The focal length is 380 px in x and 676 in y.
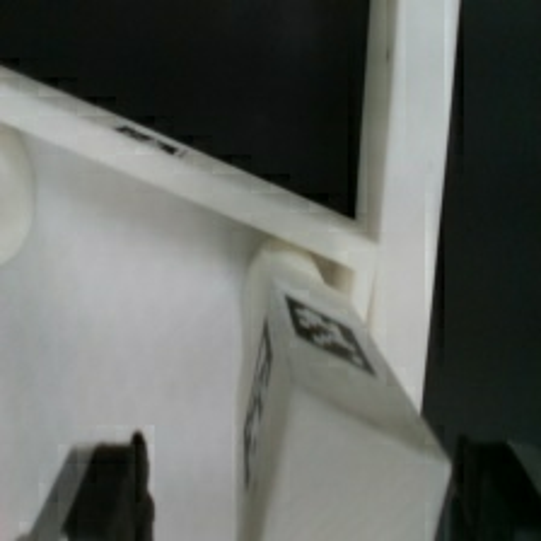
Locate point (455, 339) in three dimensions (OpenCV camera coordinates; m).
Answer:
(0.080, 0.018, 0.169)

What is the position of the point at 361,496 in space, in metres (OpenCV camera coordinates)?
(0.015, 0.023, 0.067)

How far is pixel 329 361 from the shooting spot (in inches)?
3.16

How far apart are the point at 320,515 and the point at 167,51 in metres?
0.115

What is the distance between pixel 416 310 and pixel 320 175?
48mm

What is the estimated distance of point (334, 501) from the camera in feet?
0.218

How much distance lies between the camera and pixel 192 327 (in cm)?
15.7

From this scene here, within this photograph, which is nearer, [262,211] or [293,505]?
[293,505]

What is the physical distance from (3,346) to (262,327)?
0.123m

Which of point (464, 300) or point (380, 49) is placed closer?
point (380, 49)

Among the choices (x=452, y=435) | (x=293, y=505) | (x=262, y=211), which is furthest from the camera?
(x=452, y=435)

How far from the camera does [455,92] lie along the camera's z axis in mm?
155

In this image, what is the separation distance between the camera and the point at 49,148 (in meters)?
0.144

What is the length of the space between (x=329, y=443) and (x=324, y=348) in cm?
2.1

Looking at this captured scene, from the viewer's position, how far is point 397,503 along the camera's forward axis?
0.222 feet

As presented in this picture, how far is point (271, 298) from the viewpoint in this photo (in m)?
0.096

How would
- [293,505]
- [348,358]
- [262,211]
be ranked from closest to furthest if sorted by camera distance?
[293,505]
[348,358]
[262,211]

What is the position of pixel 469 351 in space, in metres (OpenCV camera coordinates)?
(0.087, 0.021, 0.171)

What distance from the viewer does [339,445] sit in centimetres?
6.5

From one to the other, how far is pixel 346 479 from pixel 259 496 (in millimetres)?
17

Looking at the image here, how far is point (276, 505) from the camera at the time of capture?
2.60 inches

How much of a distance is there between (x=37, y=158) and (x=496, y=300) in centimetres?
19.1

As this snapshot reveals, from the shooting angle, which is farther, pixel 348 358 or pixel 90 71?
pixel 90 71
